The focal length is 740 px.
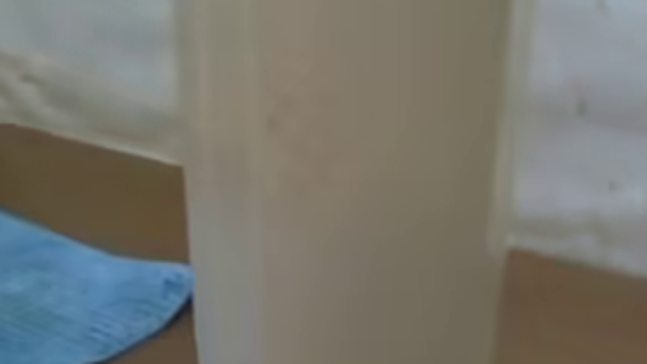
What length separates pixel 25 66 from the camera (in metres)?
0.864

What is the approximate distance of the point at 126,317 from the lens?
47.0 centimetres

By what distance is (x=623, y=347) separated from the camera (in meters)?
0.428

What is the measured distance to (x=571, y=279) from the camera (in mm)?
506

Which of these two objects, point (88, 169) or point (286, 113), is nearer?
point (286, 113)

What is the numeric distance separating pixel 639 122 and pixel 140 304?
0.349m

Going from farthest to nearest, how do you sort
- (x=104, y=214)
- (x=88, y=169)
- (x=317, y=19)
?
1. (x=88, y=169)
2. (x=104, y=214)
3. (x=317, y=19)

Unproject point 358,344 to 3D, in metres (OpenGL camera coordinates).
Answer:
(0.003, -0.014, -0.060)

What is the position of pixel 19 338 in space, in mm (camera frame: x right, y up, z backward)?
(-189, -97, -452)

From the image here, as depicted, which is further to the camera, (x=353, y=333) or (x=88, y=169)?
(x=88, y=169)

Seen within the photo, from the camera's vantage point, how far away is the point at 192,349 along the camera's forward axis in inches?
17.26

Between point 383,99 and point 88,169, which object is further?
point 88,169

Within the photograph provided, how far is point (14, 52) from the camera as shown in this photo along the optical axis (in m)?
0.870

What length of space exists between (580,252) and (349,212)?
1.672 ft

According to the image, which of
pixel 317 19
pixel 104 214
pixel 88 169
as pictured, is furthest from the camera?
pixel 88 169

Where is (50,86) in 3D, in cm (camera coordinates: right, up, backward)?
(-30.7, 10.6, -84.5)

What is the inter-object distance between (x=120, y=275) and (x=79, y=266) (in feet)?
0.122

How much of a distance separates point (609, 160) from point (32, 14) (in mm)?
635

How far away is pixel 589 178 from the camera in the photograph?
1.682ft

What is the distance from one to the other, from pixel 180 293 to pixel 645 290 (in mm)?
312

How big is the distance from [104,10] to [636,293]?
0.567m

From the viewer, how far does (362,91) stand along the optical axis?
5.4cm

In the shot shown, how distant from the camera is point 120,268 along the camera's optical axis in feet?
1.752
